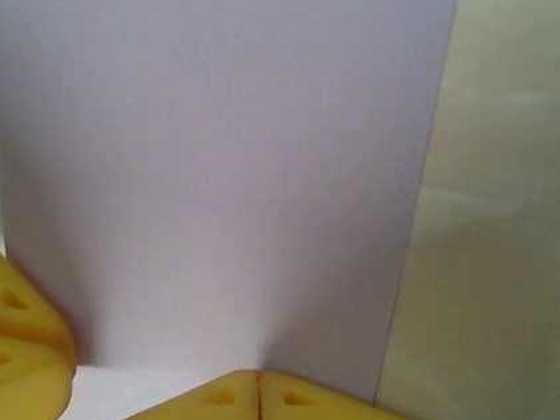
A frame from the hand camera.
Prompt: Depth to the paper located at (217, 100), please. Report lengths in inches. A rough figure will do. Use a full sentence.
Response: In this image, the depth of the paper located at (217, 100) is roughly 3 inches.

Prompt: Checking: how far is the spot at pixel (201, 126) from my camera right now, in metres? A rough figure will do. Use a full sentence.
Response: The spot at pixel (201, 126) appears at a camera distance of 0.09 metres.

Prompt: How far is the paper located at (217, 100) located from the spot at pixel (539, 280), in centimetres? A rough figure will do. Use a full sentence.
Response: The direct distance between the paper located at (217, 100) and the spot at pixel (539, 280) works out to 5 centimetres.

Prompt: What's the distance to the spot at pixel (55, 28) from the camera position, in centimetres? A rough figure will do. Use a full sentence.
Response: The range from the camera to the spot at pixel (55, 28) is 11 centimetres.

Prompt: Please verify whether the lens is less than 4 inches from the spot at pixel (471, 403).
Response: Yes

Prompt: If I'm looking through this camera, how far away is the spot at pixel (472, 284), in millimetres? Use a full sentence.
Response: The distance between the lens and the spot at pixel (472, 284) is 65 millimetres.

